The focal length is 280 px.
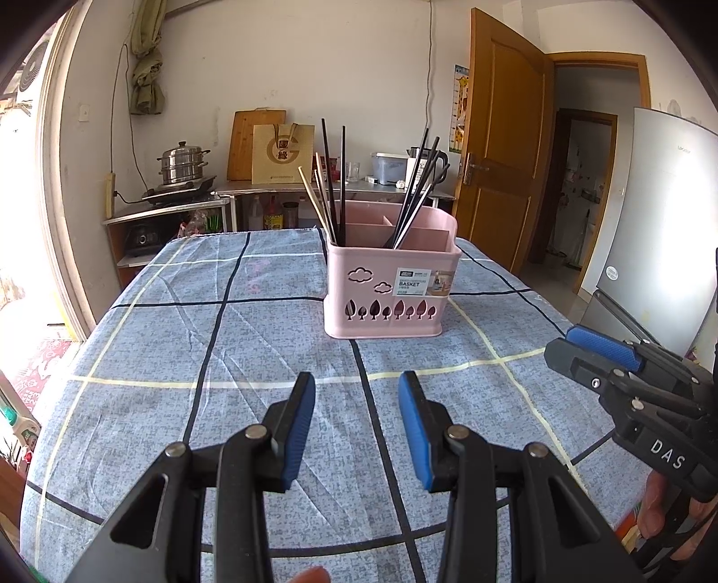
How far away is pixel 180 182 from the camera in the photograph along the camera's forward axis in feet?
3.40

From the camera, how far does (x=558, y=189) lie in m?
2.38

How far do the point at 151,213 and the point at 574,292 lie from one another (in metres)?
3.53

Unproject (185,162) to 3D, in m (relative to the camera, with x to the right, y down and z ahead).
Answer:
(-0.838, -0.724, 1.033)

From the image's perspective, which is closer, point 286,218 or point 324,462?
point 324,462

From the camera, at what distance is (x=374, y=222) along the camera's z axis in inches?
13.43

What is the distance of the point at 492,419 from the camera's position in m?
0.23

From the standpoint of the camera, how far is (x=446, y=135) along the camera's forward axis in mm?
1514

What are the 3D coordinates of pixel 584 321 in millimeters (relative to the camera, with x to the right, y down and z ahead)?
(910, 53, 819)

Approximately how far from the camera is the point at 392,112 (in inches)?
54.24

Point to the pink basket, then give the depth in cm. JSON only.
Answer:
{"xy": [390, 286], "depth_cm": 29.4}

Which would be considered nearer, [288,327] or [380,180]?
[288,327]

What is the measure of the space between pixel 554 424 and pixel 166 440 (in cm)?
36.7

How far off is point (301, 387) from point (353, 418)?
0.13 metres

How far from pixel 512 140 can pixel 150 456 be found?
186.7 cm

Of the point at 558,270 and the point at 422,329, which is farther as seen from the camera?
the point at 558,270

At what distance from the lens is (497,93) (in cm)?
101.3

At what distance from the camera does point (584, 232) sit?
2779mm

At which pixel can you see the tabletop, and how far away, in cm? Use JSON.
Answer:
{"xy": [179, 359], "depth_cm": 25.5}
